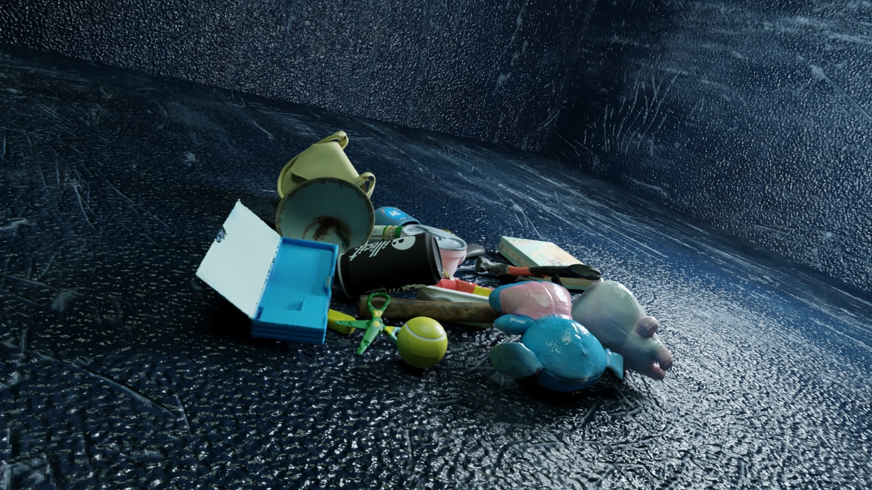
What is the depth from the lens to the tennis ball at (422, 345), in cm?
80.4
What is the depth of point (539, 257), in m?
1.341
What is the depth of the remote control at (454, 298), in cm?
96.9
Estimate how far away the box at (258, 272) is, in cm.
84.4
